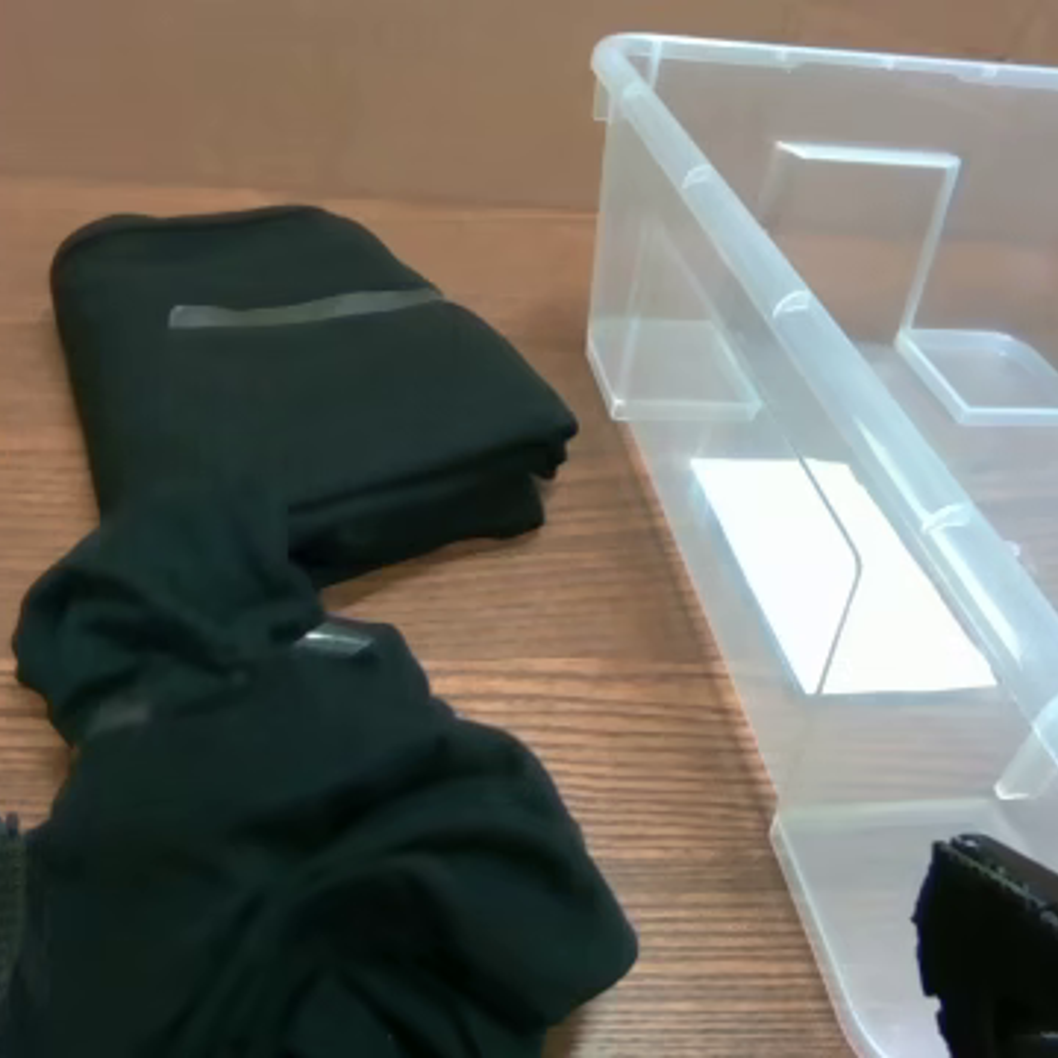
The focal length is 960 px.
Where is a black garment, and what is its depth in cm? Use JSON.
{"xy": [354, 398], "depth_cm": 33.3}
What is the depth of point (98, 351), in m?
0.363
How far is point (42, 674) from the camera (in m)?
0.259
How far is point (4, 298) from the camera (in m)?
0.450
